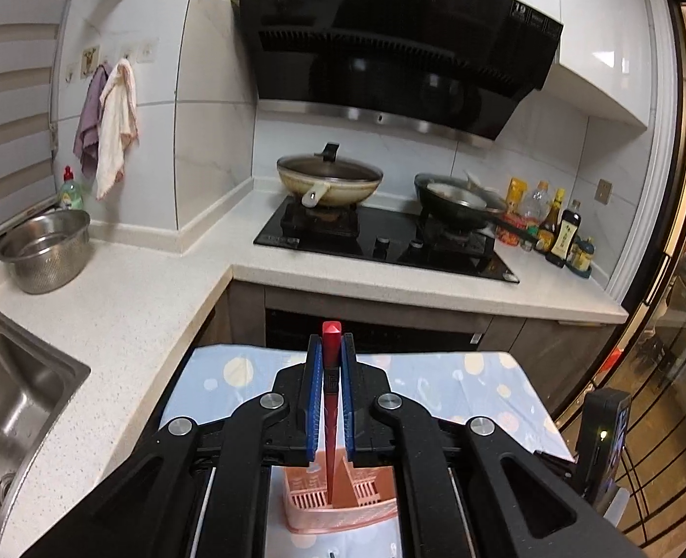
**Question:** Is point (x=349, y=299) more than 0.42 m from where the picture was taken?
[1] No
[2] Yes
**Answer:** 2

